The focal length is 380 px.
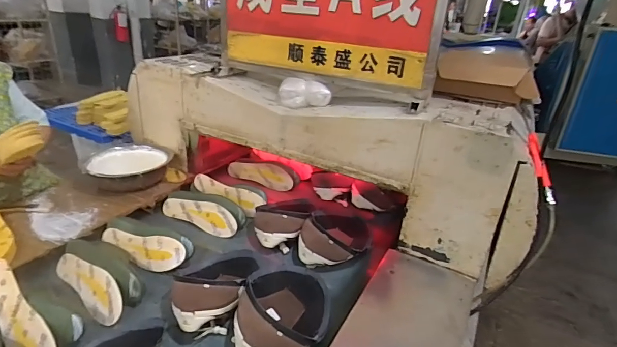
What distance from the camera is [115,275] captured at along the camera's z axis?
840mm

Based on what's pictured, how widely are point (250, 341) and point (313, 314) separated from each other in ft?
0.640

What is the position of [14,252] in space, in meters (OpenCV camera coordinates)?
(-0.702, 0.188, 0.901)

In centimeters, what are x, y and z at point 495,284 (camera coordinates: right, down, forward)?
(45.4, 26.9, 91.7)

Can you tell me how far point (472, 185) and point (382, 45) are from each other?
42.6cm

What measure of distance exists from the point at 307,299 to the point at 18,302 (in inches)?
23.40

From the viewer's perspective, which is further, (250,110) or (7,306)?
(250,110)

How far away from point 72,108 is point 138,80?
2.215ft

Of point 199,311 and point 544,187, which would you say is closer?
point 199,311

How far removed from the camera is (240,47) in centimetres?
119.3

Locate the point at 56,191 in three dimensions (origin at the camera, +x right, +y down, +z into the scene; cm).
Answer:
(-78.3, 5.6, 117.2)

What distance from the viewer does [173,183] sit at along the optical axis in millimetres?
1284

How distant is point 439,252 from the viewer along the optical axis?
0.983 metres

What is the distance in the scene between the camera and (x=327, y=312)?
2.770 feet

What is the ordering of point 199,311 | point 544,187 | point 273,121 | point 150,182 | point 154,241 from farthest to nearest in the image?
1. point 150,182
2. point 273,121
3. point 154,241
4. point 544,187
5. point 199,311

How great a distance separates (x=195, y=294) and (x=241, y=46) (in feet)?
2.555

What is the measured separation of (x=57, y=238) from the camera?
0.967 m

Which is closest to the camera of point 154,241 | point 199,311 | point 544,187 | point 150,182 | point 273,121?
point 199,311

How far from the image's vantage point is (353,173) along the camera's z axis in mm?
1029

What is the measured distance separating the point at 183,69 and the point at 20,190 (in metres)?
0.602

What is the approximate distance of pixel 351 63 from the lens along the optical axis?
41.27 inches

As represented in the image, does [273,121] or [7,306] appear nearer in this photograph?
[7,306]

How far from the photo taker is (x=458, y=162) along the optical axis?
889 mm
